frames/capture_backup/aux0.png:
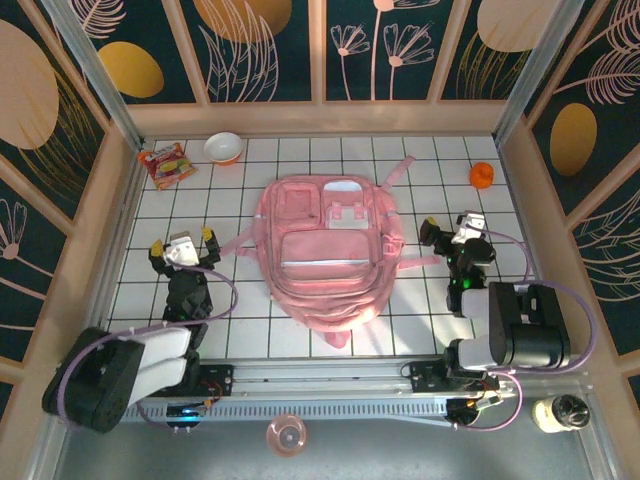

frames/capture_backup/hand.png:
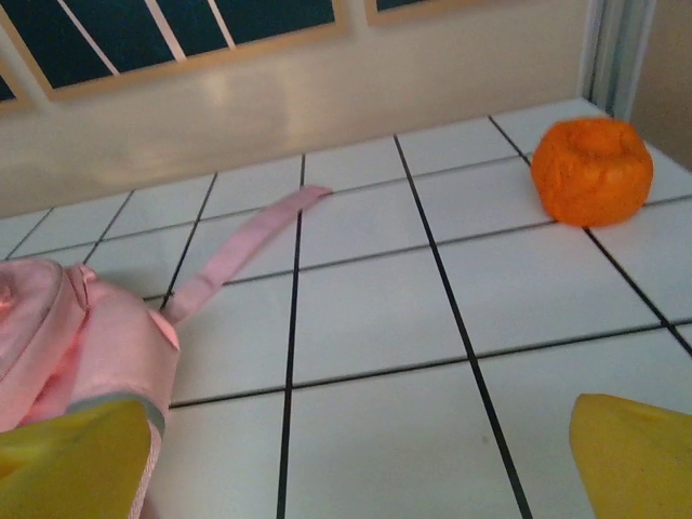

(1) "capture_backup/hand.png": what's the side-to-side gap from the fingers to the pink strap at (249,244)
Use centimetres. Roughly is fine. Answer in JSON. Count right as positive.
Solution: {"right_cm": -8}
